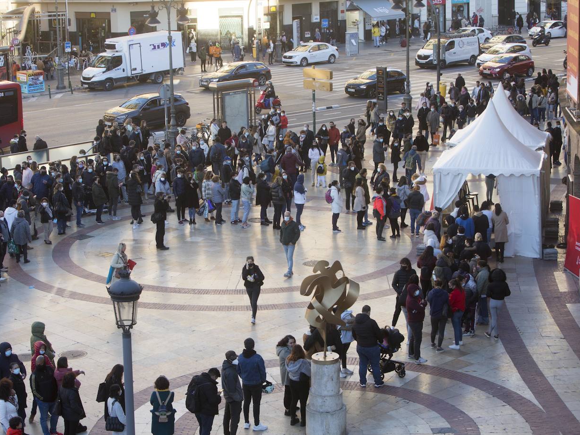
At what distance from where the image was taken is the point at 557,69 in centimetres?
5030

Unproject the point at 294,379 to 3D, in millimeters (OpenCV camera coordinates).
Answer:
(71, 2423, 13110)

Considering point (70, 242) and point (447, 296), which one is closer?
point (447, 296)

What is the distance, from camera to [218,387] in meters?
14.5

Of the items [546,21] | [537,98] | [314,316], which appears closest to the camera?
[314,316]

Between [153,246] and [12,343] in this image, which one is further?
[153,246]

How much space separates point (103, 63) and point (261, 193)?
27.9m

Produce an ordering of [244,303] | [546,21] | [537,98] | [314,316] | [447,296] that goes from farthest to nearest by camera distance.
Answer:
[546,21] > [537,98] > [244,303] > [447,296] > [314,316]

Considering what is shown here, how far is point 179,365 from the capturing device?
605 inches

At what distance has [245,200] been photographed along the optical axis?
23465mm

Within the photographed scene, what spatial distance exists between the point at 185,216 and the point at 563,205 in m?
10.9

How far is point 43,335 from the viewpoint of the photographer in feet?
46.8

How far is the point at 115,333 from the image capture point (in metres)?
17.0

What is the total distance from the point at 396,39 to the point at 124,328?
210 ft

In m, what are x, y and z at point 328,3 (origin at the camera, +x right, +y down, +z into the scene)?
(3.10, -17.03, 69.64)

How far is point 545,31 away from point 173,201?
45136 millimetres

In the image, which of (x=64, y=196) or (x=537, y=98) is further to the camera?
(x=537, y=98)

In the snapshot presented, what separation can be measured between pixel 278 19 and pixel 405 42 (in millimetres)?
9970

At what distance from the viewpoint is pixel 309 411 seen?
1277cm

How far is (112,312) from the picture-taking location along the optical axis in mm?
18128

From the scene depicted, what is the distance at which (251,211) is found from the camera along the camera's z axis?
25.6m

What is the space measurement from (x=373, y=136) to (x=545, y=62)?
73.8 feet

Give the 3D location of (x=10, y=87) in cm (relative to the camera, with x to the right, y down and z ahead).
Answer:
(-1082, -504, 3381)
